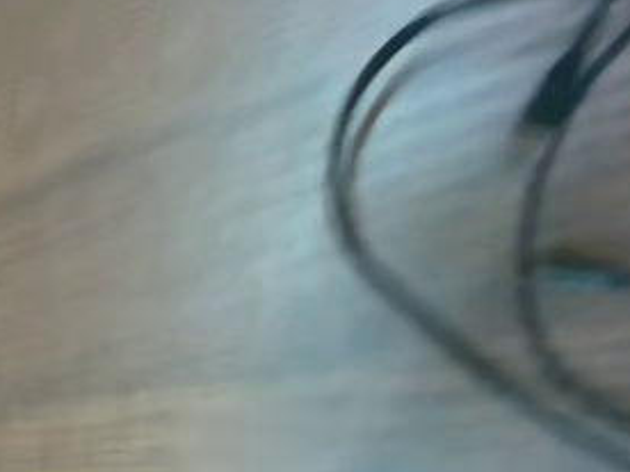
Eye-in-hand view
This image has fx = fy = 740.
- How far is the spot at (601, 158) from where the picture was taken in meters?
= 0.298
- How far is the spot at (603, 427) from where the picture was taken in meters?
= 0.310
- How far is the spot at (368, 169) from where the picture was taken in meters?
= 0.312
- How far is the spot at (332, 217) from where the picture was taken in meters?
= 0.317
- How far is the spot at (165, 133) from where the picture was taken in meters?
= 0.325
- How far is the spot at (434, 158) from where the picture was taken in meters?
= 0.308
